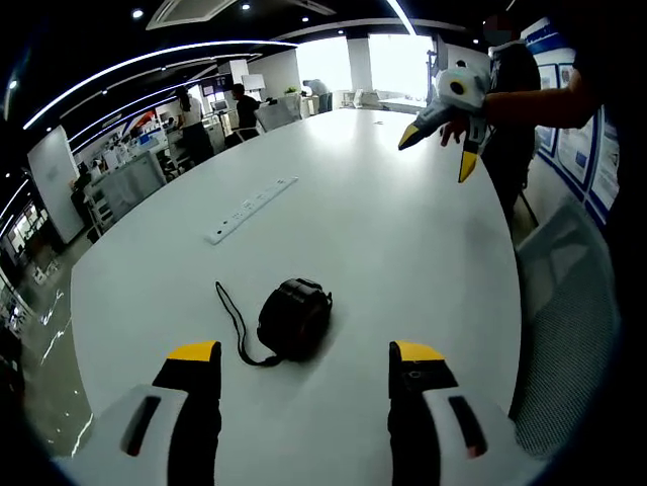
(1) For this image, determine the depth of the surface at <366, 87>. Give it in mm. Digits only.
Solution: 4297
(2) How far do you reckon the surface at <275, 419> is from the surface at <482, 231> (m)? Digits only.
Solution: 0.492
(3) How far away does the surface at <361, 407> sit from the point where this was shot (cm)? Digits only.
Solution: 17.8
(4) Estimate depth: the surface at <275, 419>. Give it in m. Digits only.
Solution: 0.173
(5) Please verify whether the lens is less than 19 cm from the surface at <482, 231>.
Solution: Nope
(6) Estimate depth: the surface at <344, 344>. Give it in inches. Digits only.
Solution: 9.3
